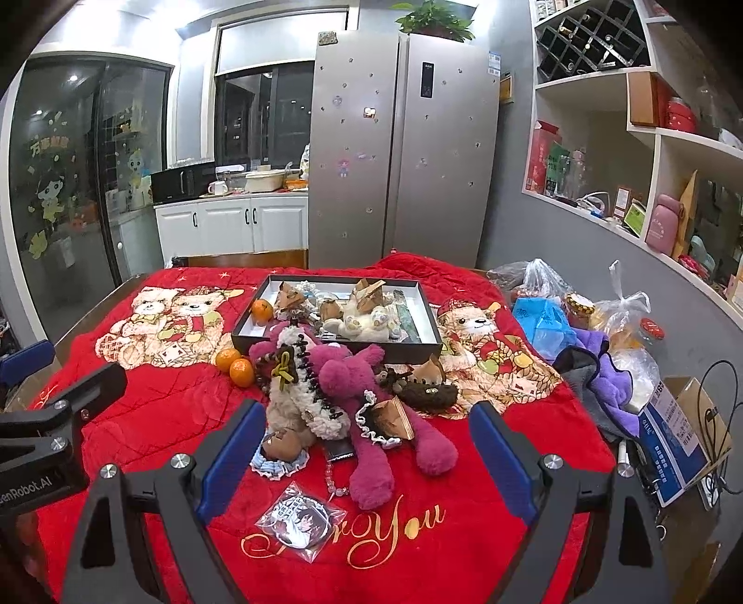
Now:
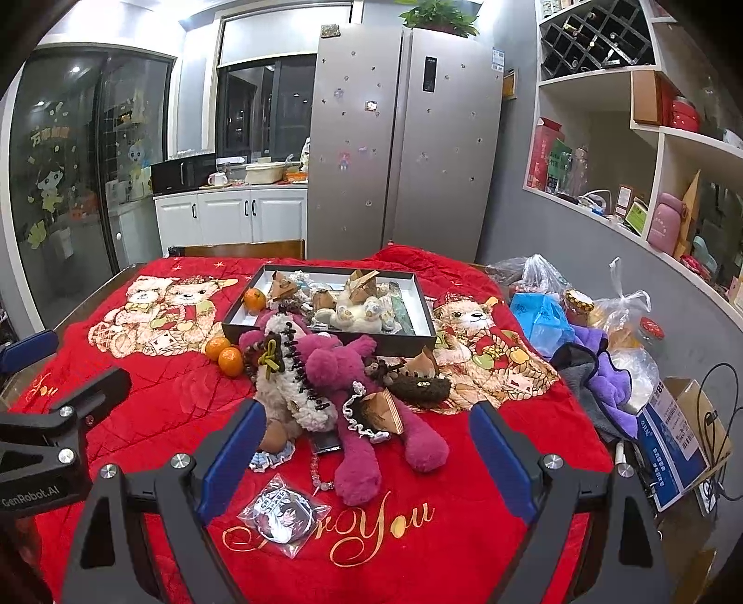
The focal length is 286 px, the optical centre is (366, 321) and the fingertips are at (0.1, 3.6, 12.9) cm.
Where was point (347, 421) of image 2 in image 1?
[360, 429]
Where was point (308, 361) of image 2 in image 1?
[321, 372]
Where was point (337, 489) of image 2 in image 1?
[352, 495]
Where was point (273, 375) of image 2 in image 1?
[287, 386]
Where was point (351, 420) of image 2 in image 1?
[364, 427]
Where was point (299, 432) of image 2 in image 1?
[313, 440]
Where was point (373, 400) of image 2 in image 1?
[384, 408]
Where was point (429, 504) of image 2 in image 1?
[440, 506]
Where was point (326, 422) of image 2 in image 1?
[339, 430]
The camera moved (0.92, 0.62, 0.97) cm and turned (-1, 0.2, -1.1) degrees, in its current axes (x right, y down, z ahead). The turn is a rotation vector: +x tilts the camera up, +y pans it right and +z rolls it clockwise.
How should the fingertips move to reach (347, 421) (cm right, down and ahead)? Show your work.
Match in image 1: (360, 429)
Lens distortion: small
Without the rotation = (360, 429) rotated by (1, -0.2, 1.1) degrees = (357, 423)
Disparity in x = 357 - 347 = 10 px
Pixels from centre = 357 - 366 = -9 px
Depth = (focal length · move right - pixels from centre · move ahead) / disparity = (286 · 0.92 - (-9) · 0.97) / 10 = (263.12 - (-8.73)) / 10 = 271.85 / 10 = 27.2 cm
Right of the camera ≈ -1.8 cm
Down from the camera ≈ 10.0 cm
From the fingertips = (right, down, depth) - fingertips = (-1.8, 10.0, 27.2) - (0.1, 3.6, 12.9) = (-1.9, 6.4, 14.3) cm
Between the fingers? no
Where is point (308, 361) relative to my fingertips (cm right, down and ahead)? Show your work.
Match in image 1: (321, 372)
Lens distortion: small
Without the rotation = (321, 372) rotated by (1, -0.2, 1.1) degrees = (319, 366)
Disparity in x = 319 - 308 = 11 px
Pixels from centre = 319 - 366 = -47 px
Depth = (focal length · move right - pixels from centre · move ahead) / disparity = (286 · 0.92 - (-47) · 0.97) / 11 = (263.12 - (-45.59)) / 11 = 308.71 / 11 = 28.1 cm
Right of the camera ≈ -5.8 cm
Down from the camera ≈ 4.1 cm
From the fingertips = (right, down, depth) - fingertips = (-5.8, 4.1, 28.1) - (0.1, 3.6, 12.9) = (-5.9, 0.5, 15.2) cm
Between the fingers? no
